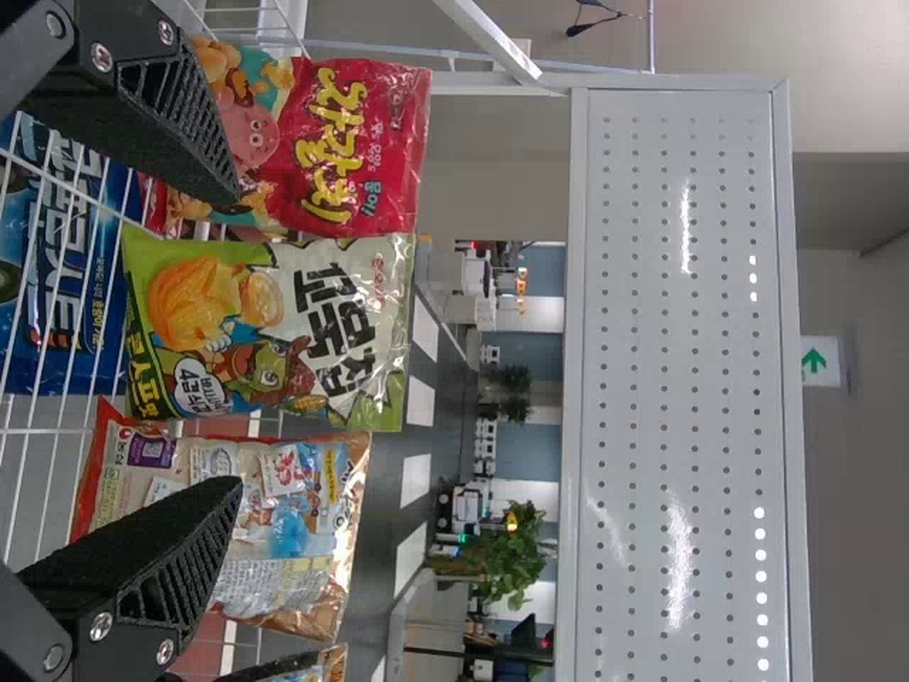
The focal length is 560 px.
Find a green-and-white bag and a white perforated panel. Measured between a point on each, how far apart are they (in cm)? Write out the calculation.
Green-and-white bag: pixel (270, 334), depth ≈ 42.8 cm
White perforated panel: pixel (682, 384), depth ≈ 45.5 cm
Offset across the image ≈ 32.8 cm
Depth offset = 45.5 - 42.8 = 2.7 cm
Total distance = √(offset across the image² + depth offset²) = √(32.8² + 2.7²) = 32.9 cm
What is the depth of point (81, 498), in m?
0.386
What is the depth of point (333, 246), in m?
0.463
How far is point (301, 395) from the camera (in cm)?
43.3
